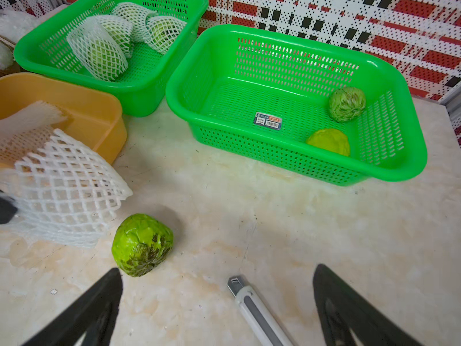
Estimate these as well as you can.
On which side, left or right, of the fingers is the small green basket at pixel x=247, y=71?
Right

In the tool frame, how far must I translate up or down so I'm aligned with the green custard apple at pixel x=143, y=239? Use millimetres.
Down: 77 millimetres

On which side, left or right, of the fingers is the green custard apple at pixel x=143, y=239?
Left

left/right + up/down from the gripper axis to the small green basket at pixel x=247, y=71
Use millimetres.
Right: 73 millimetres, up: 78 millimetres

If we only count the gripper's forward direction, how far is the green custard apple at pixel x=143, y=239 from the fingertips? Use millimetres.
101 millimetres

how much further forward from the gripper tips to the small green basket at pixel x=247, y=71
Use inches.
17.0 inches

